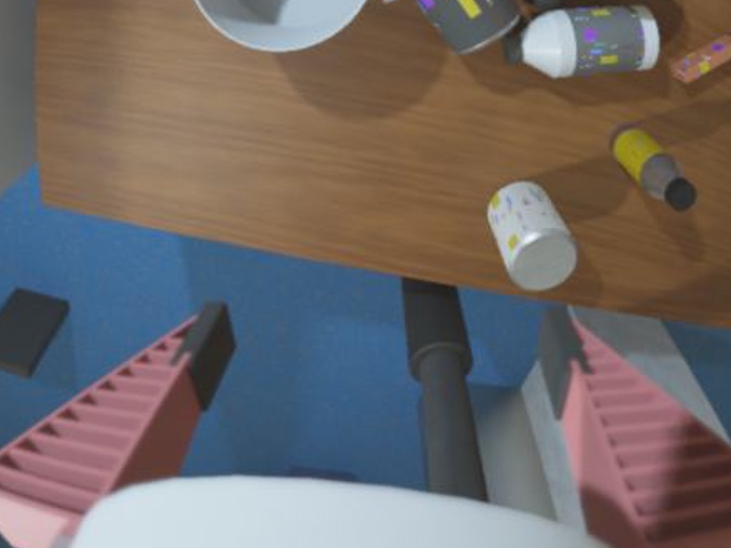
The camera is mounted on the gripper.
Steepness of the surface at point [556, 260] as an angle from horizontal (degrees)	0
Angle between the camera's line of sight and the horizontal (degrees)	53
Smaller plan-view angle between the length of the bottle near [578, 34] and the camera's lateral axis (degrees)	11
